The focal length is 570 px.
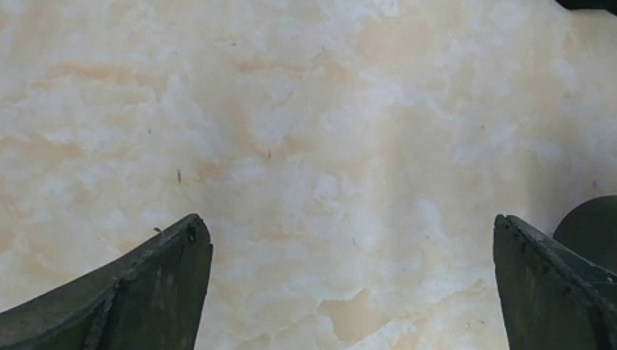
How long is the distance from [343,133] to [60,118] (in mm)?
176

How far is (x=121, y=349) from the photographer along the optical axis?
3.78 inches

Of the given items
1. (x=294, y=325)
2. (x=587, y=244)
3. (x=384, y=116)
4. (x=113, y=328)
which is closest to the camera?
(x=113, y=328)

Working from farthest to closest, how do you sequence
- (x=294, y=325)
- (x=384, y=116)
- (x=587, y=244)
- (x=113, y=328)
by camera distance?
(x=384, y=116), (x=294, y=325), (x=587, y=244), (x=113, y=328)

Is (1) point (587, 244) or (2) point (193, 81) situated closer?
(1) point (587, 244)

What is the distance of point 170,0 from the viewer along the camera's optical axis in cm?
37.6

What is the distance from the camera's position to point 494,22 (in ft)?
1.229

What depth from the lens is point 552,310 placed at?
0.103 metres

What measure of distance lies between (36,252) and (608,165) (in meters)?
0.360

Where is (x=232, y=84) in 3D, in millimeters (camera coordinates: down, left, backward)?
(-58, 48, -365)

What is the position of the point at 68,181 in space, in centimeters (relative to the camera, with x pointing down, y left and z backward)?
(0.4, 14.4, -35.3)

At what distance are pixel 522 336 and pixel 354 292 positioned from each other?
0.223 meters

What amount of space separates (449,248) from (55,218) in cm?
23.8

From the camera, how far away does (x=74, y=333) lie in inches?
3.18

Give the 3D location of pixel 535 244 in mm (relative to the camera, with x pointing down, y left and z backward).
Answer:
(15, -48, -116)

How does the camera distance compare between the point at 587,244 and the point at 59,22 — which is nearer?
the point at 587,244

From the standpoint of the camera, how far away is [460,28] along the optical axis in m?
0.374

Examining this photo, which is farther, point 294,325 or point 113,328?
point 294,325

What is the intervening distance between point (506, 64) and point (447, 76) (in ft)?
0.137

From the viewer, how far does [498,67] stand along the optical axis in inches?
14.51

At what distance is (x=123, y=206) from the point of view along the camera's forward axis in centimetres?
35.0

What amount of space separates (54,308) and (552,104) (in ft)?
1.136

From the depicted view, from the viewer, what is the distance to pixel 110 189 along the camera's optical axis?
1.156 feet
